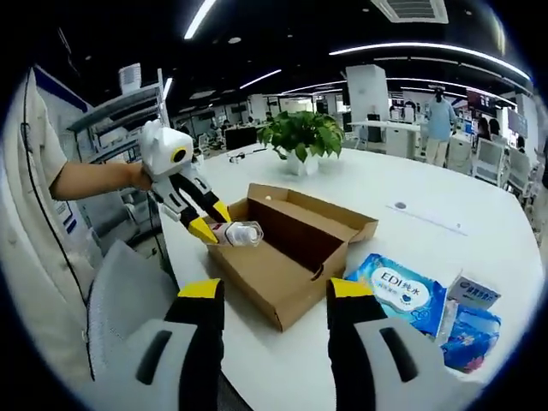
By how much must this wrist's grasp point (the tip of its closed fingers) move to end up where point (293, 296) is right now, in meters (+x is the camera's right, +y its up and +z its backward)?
(0.011, -0.062, -0.074)

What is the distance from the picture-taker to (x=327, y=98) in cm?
537.6

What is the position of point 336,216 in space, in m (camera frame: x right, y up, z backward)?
(0.157, -0.036, -0.440)

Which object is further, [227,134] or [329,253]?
[227,134]

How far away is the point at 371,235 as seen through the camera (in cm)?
35.3

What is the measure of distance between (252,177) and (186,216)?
2.204ft

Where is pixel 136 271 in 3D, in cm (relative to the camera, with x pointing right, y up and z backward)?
(-27.0, -13.5, -25.6)

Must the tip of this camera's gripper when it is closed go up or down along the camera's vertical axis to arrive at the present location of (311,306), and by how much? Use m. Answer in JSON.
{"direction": "down", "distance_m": 0.114}

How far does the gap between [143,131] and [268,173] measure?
2.394ft

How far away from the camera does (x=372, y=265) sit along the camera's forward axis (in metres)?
0.266

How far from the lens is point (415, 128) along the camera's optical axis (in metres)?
2.197

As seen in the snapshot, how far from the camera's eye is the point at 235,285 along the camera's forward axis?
12.74 inches

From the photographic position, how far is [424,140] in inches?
76.11

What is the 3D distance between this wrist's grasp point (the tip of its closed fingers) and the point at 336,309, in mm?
60

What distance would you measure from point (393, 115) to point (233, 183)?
18.254 ft

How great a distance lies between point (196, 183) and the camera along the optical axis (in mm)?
271

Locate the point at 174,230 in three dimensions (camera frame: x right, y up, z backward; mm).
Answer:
(-346, -98, -546)

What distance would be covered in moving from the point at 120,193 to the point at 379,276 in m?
2.480

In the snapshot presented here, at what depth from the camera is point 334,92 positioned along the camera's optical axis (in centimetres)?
518.8

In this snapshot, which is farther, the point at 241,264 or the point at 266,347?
the point at 241,264

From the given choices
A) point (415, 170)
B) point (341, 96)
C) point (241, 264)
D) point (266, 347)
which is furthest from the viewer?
point (341, 96)

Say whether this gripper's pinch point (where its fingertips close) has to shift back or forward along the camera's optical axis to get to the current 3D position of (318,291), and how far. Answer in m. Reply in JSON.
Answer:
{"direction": "forward", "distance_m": 0.117}

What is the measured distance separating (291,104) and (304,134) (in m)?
5.963

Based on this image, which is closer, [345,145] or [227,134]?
[345,145]

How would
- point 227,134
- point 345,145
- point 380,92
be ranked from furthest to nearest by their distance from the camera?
1. point 380,92
2. point 227,134
3. point 345,145

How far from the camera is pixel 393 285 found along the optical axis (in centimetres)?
21.3

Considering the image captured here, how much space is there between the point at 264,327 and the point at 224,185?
0.720 metres
